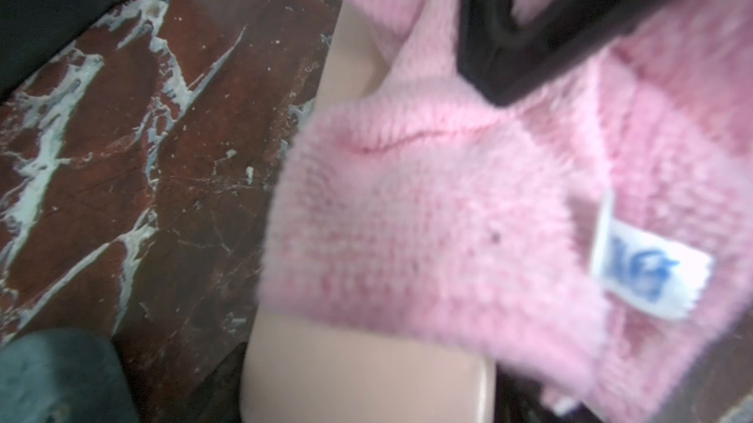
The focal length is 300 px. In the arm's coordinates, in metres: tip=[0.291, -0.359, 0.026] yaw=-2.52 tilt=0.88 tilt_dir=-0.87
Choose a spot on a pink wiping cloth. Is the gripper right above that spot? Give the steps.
Pink wiping cloth: at (686, 138)
Where the gripper would land: (381, 347)
Gap right in the image: about 0.059 m
Gap up in the image: about 0.035 m
Image right, in the arm's axes = (cos(yaw), sin(yaw)) = (cos(-2.52), sin(-2.52)) = (-0.813, -0.582)
Image up, in the arm's axes = (-sin(yaw), cos(yaw)) = (0.582, -0.813)
Move = gap right * image right + gap up * image up = 0.059 * (-0.813, -0.582) + 0.035 * (0.582, -0.813) = (-0.028, -0.063) m
New position = tip + move = (0.291, -0.359) + (-0.028, -0.063) = (0.263, -0.422) m
Distance to move = sqrt((-0.028)^2 + (-0.063)^2) = 0.069 m
Lined up (within 0.02 m)? 0.069 >= 0.02, so no
